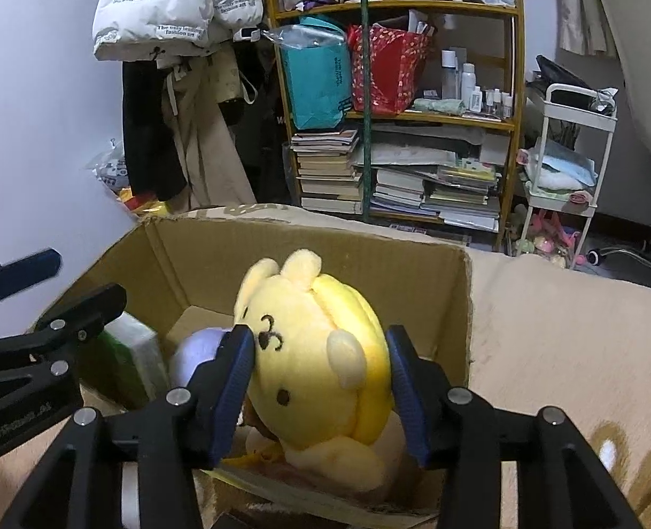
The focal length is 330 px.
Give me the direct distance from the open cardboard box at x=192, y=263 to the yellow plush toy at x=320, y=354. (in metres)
0.19 m
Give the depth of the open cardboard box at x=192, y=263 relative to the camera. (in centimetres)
26 cm
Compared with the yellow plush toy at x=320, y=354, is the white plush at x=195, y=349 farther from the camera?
yep
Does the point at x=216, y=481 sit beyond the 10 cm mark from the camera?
yep
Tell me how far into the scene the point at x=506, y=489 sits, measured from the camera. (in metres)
0.16 m
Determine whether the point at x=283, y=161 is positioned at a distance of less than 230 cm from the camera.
yep
